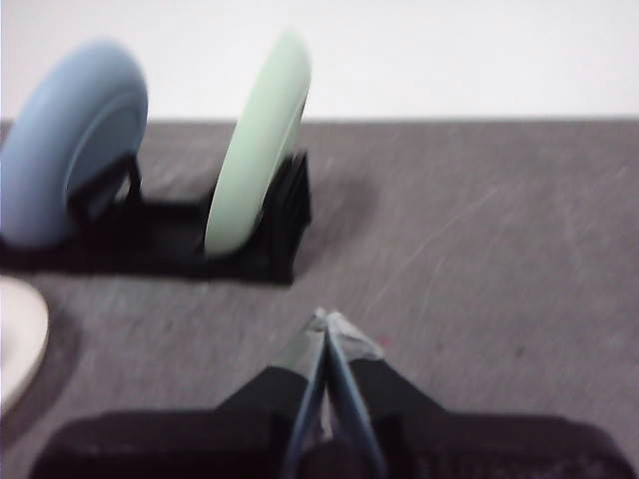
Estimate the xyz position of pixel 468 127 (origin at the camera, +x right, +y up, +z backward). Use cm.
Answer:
(22.1, 17.5, -70.8)

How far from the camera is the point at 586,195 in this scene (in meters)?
0.494

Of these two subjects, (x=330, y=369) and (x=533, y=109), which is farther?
(x=533, y=109)

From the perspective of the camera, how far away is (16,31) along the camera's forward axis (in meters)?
0.767

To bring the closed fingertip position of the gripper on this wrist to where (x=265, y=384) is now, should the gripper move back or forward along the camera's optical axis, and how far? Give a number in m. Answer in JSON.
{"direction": "back", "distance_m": 0.046}

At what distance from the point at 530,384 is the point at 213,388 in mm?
202

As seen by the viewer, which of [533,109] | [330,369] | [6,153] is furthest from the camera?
[533,109]

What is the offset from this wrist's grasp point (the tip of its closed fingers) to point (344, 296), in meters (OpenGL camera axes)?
(0.014, -0.022, -0.232)

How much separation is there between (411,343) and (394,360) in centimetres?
2.1

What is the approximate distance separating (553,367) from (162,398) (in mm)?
253

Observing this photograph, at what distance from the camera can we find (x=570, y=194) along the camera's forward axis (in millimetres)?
496

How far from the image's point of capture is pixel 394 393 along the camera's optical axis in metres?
0.085

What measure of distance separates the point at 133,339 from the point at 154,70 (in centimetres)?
59.6

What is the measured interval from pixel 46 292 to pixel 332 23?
55.7 cm

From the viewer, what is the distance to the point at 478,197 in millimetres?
503

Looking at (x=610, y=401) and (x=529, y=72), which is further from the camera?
(x=529, y=72)

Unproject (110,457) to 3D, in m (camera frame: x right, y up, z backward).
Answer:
(-0.025, -0.025, -0.052)

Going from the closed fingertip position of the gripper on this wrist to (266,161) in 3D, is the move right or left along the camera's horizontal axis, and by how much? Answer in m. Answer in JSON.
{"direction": "left", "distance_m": 0.042}

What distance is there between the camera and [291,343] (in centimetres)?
10.6

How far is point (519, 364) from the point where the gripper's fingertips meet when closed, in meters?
0.215

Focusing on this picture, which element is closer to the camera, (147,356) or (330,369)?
(330,369)

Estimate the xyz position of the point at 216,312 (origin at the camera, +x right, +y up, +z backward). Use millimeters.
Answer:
(-88, -59, -356)

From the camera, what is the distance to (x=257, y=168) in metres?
0.301

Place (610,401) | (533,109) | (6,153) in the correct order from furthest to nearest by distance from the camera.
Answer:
(533,109)
(6,153)
(610,401)

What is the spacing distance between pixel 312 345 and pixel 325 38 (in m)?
0.703

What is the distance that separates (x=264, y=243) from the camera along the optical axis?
37.3 cm

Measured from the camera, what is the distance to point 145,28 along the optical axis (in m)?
0.744
